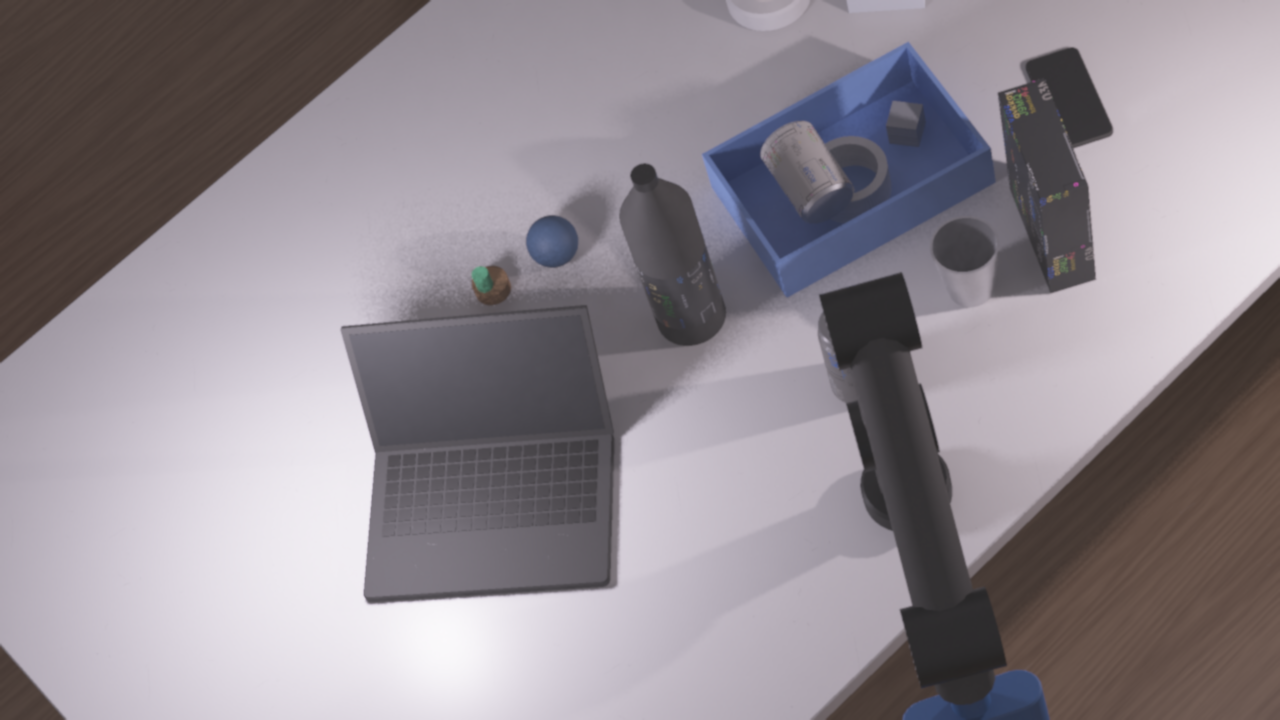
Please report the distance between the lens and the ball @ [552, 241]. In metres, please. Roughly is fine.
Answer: ~3.2 m
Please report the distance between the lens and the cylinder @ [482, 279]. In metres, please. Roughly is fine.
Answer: ~3.2 m
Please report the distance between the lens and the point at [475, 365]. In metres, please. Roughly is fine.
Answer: ~3.1 m
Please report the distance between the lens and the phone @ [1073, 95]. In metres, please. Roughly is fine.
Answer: ~3.2 m
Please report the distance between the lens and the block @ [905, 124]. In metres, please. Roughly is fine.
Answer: ~3.2 m
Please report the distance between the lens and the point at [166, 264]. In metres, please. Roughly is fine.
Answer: ~3.4 m
